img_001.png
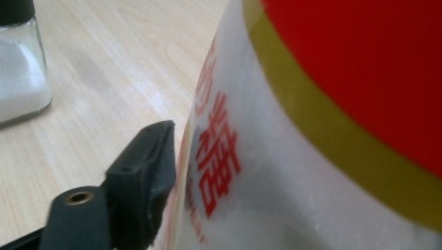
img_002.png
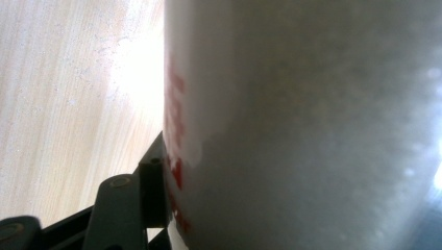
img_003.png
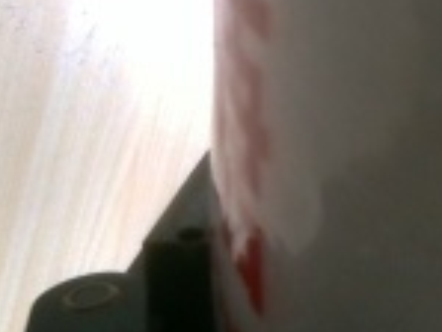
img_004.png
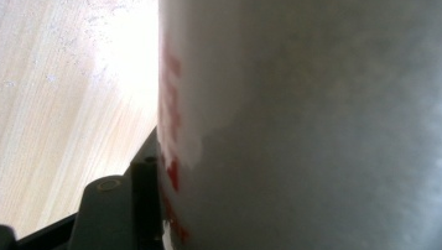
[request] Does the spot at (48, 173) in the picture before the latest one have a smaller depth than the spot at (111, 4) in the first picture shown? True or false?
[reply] True
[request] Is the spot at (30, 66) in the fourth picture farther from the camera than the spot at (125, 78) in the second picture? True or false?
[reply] False
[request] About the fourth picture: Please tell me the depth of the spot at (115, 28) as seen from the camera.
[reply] 228 mm
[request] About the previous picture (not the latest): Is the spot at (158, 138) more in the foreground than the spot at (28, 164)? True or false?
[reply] False
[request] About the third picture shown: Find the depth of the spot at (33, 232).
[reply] 255 mm
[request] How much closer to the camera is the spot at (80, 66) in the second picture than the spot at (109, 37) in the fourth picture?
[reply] 44 mm
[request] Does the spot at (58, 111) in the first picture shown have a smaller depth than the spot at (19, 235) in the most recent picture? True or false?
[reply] True
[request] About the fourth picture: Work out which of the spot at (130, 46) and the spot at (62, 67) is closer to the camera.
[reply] The spot at (62, 67)
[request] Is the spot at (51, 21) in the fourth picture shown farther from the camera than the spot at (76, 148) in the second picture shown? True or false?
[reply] False
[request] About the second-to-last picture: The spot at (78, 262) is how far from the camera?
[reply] 284 mm
